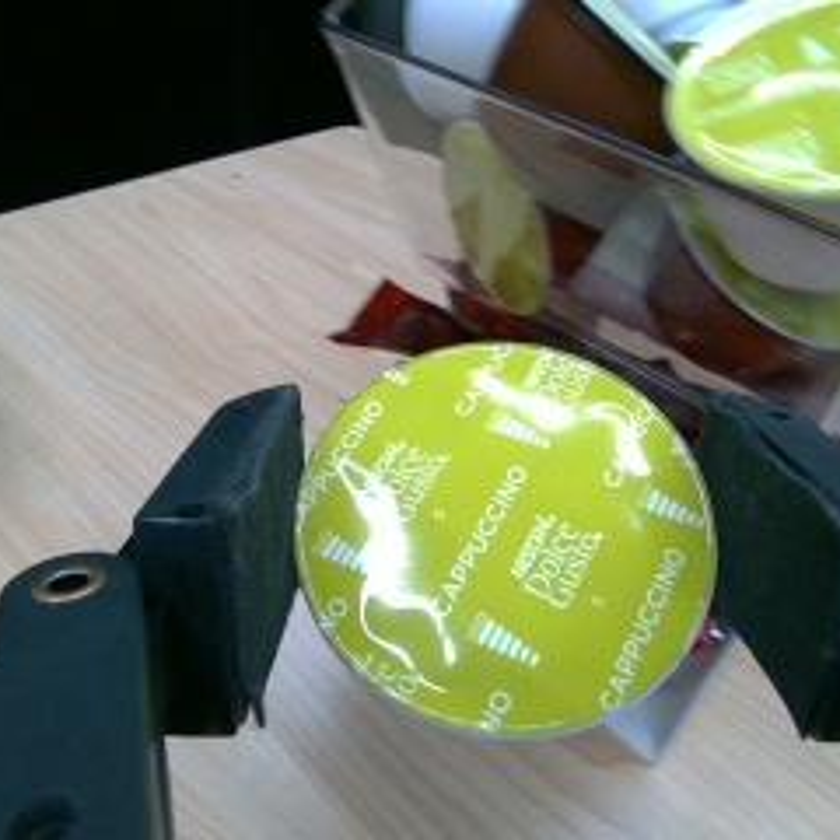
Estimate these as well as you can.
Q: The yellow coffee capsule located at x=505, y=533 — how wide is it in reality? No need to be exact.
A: 5 centimetres
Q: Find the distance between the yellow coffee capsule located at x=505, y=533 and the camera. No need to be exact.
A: 10 centimetres
